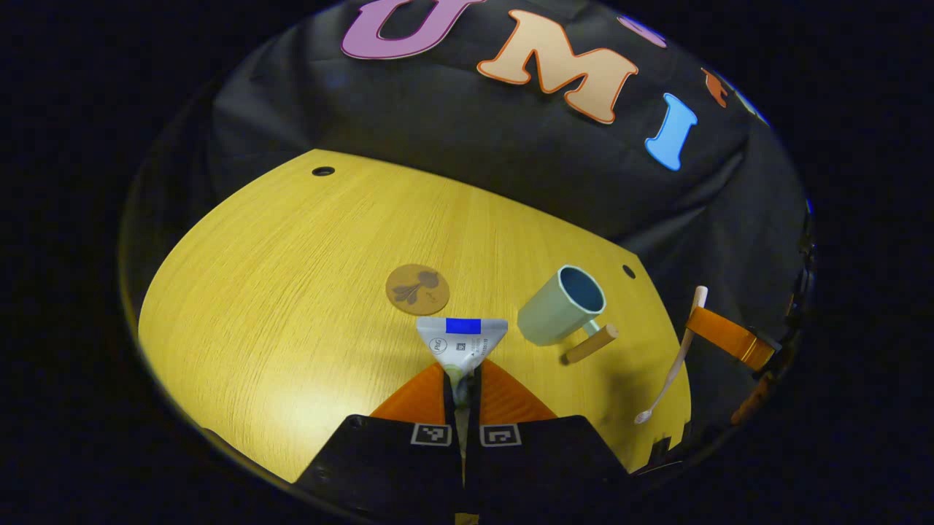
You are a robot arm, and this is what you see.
Query: Relative to the camera, what is the 3D location of the pale green cup? Give three values in cm along the axes x right, y forward, z up.
Result: (10.1, 22.7, -4.6)
Query: What would the coordinates of the white toothpaste tube be in the camera's reference frame (x right, y forward, z up), in cm?
Result: (-0.3, 12.8, -4.6)
Query: What is the camera-relative position of the wooden handle, in cm, with the axes x right, y forward, z up?
Result: (14.2, 22.4, -9.7)
